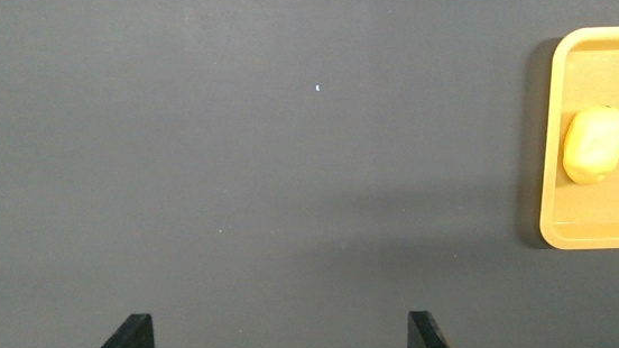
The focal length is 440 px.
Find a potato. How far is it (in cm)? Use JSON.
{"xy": [596, 144], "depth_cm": 49.1}
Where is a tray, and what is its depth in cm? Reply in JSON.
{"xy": [609, 221], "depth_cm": 55.7}
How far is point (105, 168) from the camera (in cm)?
55.6
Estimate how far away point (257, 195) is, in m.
0.561
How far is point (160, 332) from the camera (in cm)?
60.4
